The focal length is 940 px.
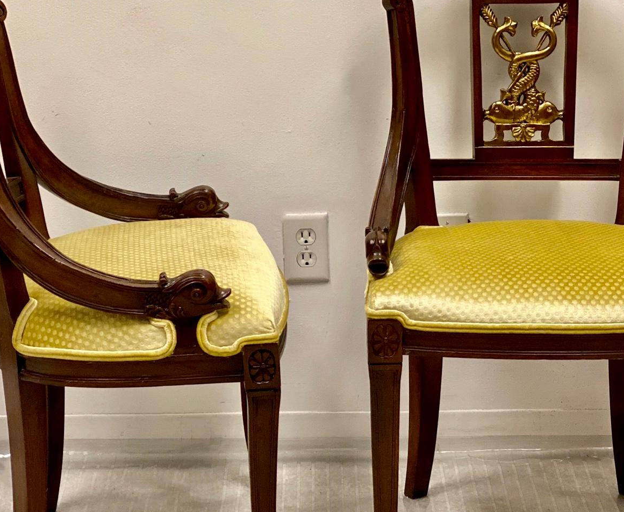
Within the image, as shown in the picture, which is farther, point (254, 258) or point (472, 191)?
point (472, 191)

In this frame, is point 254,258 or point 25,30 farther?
point 25,30

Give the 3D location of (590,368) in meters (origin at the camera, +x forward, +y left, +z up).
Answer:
(1.78, -0.53, -0.21)

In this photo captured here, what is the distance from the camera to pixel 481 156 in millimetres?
1524

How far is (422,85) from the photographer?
1.58m

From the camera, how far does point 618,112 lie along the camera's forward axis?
1.63 meters

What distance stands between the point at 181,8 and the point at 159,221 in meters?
0.38

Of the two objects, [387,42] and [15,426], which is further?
[387,42]

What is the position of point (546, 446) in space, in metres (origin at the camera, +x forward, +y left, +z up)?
(1.80, -0.45, -0.37)

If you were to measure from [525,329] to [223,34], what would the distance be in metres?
0.75

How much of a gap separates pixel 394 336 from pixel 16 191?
62 cm

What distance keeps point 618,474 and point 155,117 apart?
1021 mm

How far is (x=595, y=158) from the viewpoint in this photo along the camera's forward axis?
1.64 meters

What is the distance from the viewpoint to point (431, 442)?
1609 mm

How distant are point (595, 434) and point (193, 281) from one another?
3.24 ft

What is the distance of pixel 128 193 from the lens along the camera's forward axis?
59.8 inches

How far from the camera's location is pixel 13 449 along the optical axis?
1.28 m

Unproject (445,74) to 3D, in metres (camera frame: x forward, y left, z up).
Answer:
(1.63, -0.23, 0.31)

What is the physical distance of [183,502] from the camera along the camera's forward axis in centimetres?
166

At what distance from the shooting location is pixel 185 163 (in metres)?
1.68

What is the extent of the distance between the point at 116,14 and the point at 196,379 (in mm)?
705
